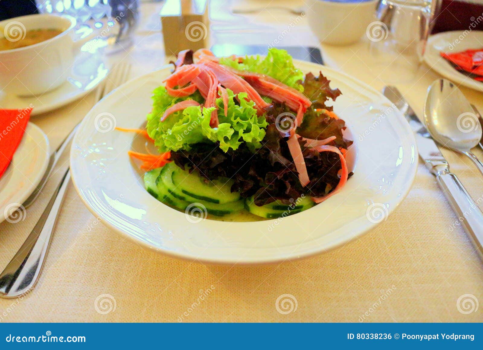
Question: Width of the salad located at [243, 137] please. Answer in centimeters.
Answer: 16.6 cm

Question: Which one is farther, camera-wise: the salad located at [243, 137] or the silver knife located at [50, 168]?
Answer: the silver knife

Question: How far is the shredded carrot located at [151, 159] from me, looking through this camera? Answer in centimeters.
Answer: 37.3 cm

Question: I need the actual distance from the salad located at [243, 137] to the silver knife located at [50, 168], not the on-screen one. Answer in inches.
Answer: 7.0 in

